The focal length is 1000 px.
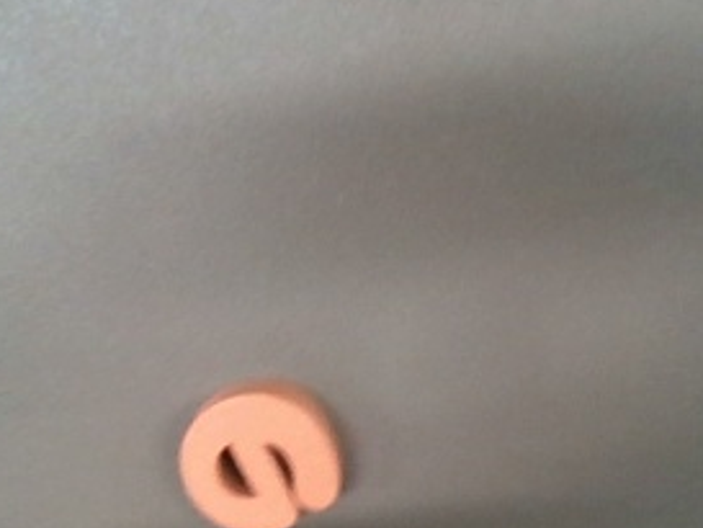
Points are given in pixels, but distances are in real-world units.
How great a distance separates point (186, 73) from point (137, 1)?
0.01m

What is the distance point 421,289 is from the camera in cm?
16.7

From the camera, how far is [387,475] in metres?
0.17

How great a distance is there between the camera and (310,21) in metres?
0.16

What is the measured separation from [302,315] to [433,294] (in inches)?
0.87

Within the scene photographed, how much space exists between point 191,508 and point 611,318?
0.08 meters

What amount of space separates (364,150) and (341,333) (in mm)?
31

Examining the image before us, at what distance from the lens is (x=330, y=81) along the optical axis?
16.0cm

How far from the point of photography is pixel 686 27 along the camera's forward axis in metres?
0.16

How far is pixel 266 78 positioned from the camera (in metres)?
0.16

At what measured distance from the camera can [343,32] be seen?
159mm

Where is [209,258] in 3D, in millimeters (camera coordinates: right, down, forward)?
(-24, -1, 166)

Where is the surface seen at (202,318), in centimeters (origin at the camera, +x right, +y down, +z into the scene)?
(-2.6, 0.9, 16.8)

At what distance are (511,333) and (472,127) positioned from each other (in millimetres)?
35

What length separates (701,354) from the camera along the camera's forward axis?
16.8 centimetres

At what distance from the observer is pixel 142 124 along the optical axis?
0.16m

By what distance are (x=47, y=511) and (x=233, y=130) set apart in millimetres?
77

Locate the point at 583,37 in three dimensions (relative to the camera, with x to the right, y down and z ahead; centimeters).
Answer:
(3.6, -3.5, 15.8)
